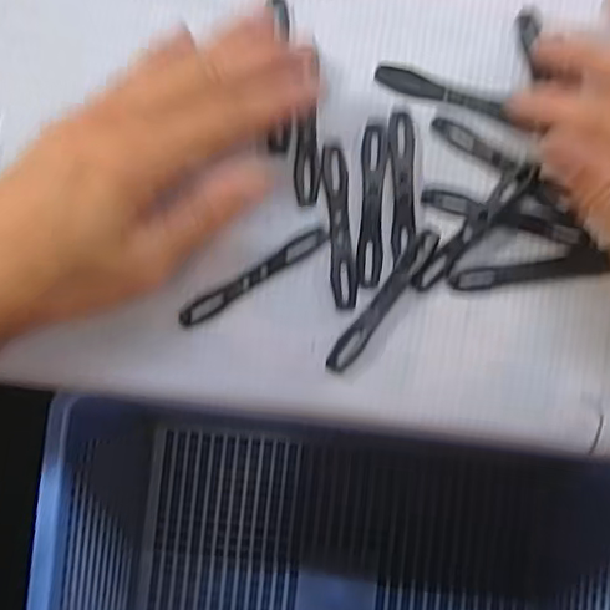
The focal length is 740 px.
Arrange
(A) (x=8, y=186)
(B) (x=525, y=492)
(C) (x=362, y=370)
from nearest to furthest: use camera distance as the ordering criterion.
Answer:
(A) (x=8, y=186) → (C) (x=362, y=370) → (B) (x=525, y=492)

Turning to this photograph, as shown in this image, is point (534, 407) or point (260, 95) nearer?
point (260, 95)

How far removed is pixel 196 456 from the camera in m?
0.46

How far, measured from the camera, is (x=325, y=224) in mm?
304

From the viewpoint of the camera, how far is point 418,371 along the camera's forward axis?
298mm

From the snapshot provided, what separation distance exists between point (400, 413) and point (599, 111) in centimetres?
13.6

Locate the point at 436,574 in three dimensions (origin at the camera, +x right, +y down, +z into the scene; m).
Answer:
(0.080, 0.165, 0.452)

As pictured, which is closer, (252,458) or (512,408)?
(512,408)

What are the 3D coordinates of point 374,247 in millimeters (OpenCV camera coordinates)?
(28, -24, 303)

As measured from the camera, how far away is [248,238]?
0.30 m

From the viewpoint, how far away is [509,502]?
45.2 centimetres

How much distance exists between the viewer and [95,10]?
0.32 m

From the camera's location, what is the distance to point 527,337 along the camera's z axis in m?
0.30

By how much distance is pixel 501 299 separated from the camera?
0.30 meters

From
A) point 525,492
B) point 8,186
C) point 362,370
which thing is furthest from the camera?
point 525,492

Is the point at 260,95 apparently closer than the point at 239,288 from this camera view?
Yes

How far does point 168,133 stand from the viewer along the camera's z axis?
0.26 meters

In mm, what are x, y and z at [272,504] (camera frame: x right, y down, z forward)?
(-20, 124, 457)

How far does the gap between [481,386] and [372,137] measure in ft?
0.36

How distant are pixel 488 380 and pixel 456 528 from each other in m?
0.19

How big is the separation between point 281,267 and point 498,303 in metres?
0.09

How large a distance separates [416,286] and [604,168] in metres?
0.08

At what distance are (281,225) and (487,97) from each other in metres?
0.10
